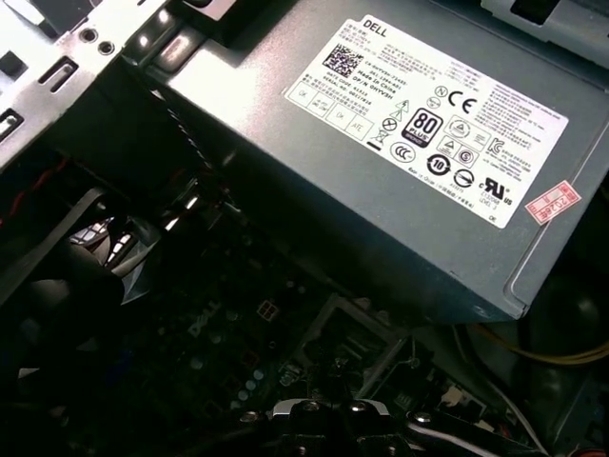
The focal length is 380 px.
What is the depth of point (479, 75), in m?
0.119
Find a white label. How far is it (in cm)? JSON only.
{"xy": [460, 130], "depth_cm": 11.5}
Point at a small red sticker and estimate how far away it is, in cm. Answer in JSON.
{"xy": [561, 197], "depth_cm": 10.8}
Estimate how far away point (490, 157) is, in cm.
11.2
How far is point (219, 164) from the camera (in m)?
0.181
